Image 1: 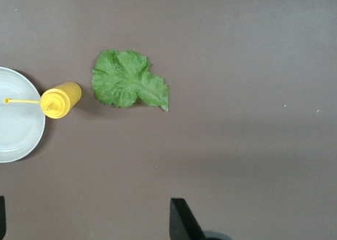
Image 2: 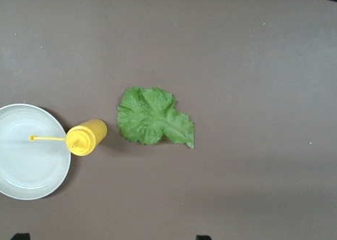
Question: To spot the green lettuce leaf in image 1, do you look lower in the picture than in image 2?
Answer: No.

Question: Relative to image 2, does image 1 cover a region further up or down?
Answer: Down.

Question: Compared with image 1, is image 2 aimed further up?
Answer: Yes.

